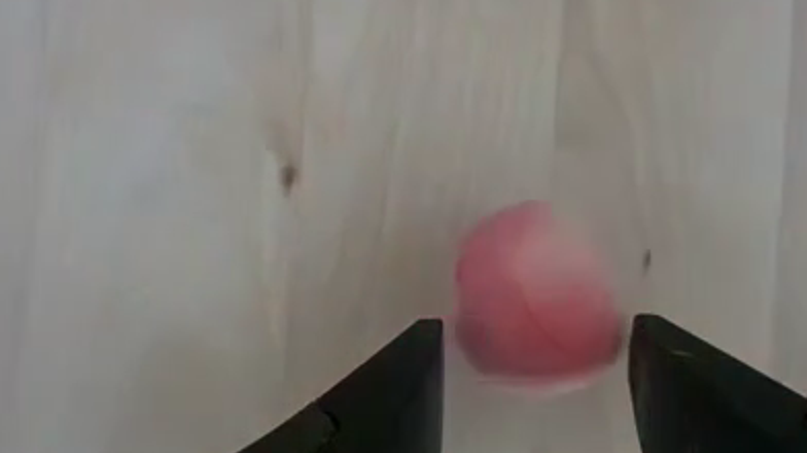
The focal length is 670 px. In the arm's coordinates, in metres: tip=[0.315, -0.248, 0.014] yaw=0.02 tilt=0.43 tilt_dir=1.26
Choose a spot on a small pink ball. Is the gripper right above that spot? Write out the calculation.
Small pink ball: pixel (538, 291)
Going straight down, the gripper lands at: (520, 347)
Gap right in the image: about 0.003 m
Gap up in the image: about 0.009 m
Image right, in the arm's axes = (cos(yaw), sin(yaw)) = (cos(0.02), sin(0.02)) = (1.000, 0.020)
Image up, in the arm's axes = (-sin(yaw), cos(yaw)) = (-0.020, 1.000)
Move = gap right * image right + gap up * image up = 0.003 * (1.000, 0.020) + 0.009 * (-0.020, 1.000) = (0.003, 0.009) m
Goal = tip + move = (0.315, -0.248) + (0.003, 0.009) = (0.318, -0.239) m
Distance to move = sqrt(0.003^2 + 0.009^2) = 0.009 m
Lined up (within 0.02 m)? 0.009 < 0.02, so yes
